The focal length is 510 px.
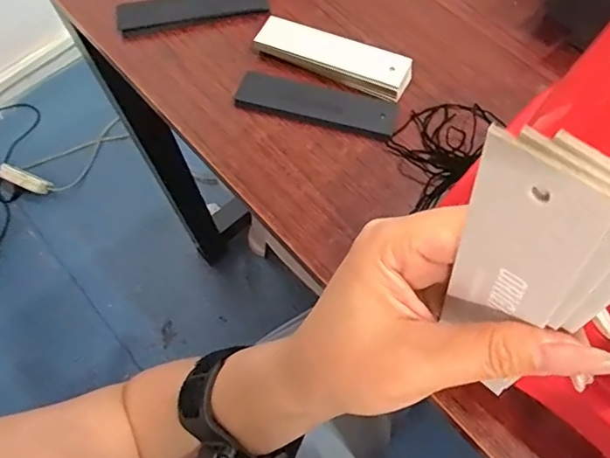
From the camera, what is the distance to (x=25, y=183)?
117.1 cm

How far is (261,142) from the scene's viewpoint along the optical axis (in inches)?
15.38

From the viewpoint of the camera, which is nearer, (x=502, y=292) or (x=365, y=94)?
(x=502, y=292)

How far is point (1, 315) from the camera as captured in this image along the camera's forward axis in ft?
3.684

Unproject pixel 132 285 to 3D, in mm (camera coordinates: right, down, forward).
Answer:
(-375, 123, 1115)

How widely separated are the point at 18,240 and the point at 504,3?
3.691 ft

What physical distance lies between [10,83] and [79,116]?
17.9 centimetres

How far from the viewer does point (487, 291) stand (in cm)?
15.8

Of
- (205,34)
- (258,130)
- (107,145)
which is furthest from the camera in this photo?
(107,145)

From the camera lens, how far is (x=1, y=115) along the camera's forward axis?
1308mm

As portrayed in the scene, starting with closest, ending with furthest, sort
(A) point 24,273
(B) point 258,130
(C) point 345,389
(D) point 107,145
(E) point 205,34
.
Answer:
1. (C) point 345,389
2. (B) point 258,130
3. (E) point 205,34
4. (A) point 24,273
5. (D) point 107,145

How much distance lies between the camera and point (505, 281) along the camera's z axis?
14.8cm

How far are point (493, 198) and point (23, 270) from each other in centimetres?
123.7

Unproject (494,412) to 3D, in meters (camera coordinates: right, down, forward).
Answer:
(0.109, 0.106, 0.294)

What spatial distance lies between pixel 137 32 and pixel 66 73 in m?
1.058

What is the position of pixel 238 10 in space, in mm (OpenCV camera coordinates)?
(-59, -193, 453)

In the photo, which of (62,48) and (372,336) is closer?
(372,336)

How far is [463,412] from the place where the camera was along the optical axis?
29.9cm

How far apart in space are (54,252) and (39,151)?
12.58 inches

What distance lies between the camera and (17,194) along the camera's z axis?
1.222m

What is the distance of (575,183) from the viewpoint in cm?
10.6

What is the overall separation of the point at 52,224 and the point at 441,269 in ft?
4.031

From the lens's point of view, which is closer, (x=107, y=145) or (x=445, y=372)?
(x=445, y=372)
